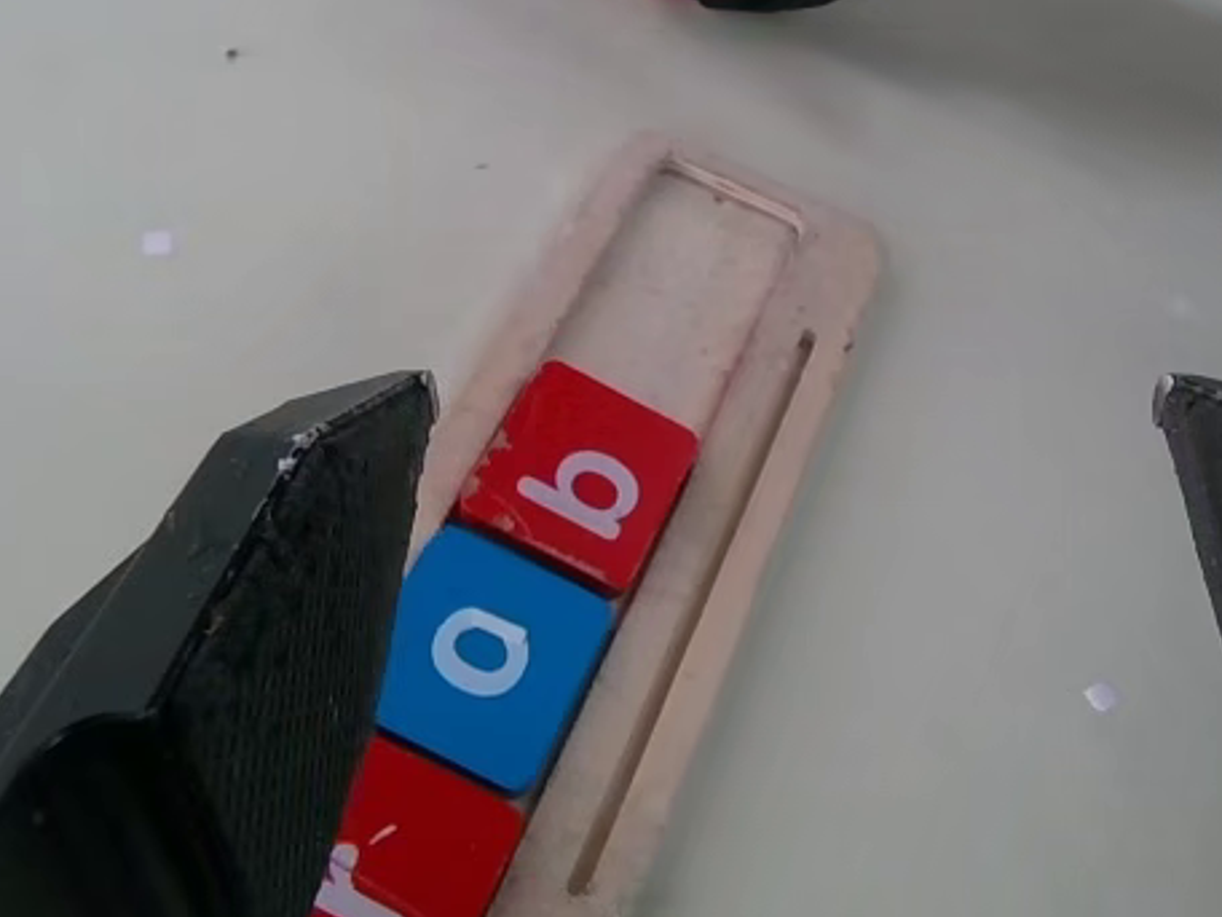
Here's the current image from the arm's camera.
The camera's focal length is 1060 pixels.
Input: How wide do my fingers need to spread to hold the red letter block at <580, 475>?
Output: around 3.1 cm
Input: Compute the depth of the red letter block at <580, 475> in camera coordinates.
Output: around 17.4 cm
